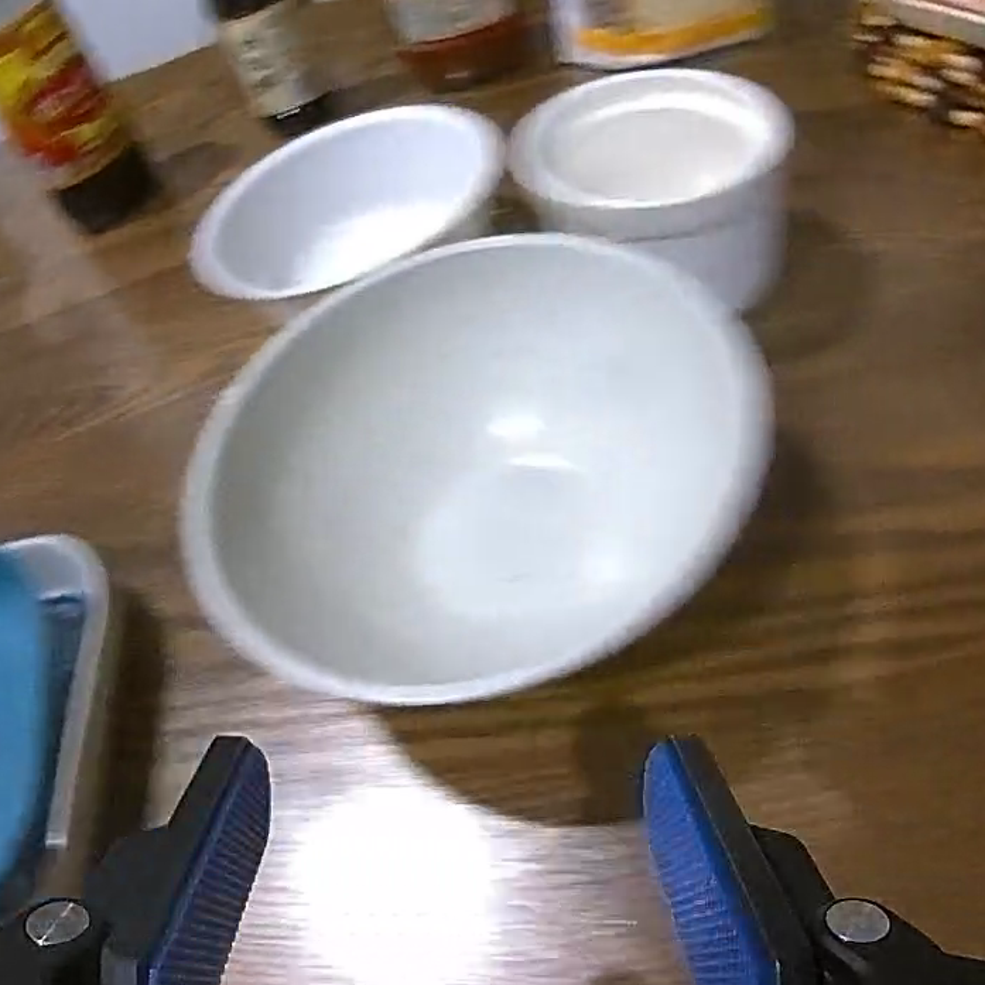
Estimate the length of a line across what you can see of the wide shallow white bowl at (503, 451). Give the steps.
Real size: about 14.5 cm
Edges: (197, 595), (756, 349)
Size in the image = sqrt((756 - 197)^2 + (595 - 349)^2) = 611 px
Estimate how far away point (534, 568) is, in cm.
23.9
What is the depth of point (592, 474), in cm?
24.5
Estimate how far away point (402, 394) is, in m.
0.258
